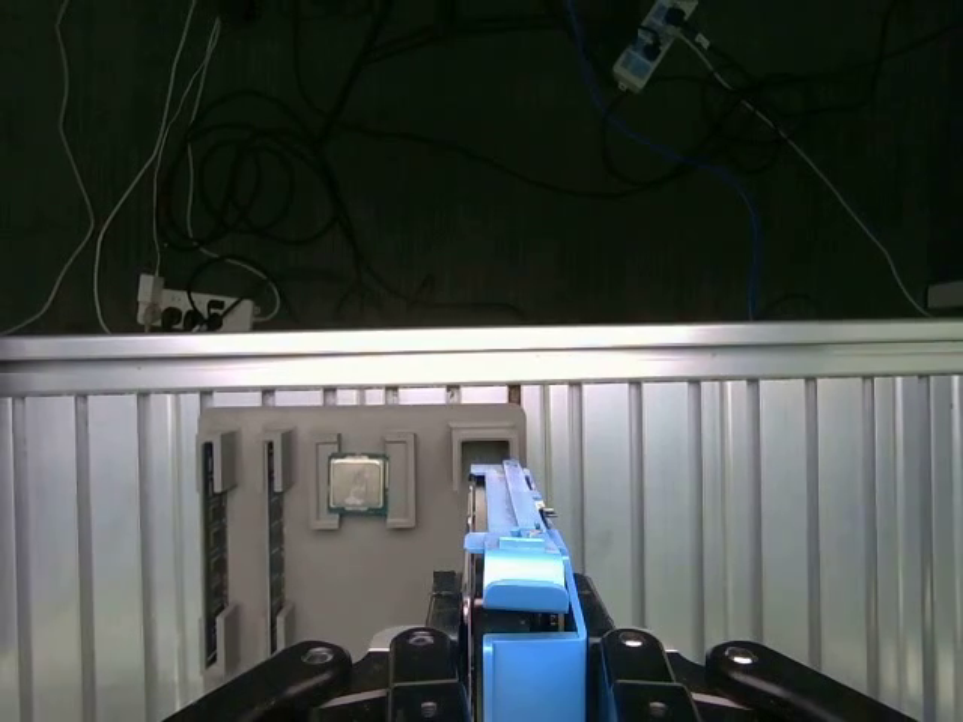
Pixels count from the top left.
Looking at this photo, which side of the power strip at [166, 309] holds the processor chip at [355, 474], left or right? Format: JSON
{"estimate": "right"}
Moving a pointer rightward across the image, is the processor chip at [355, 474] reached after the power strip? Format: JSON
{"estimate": "yes"}
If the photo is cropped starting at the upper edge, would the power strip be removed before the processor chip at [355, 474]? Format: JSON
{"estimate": "yes"}
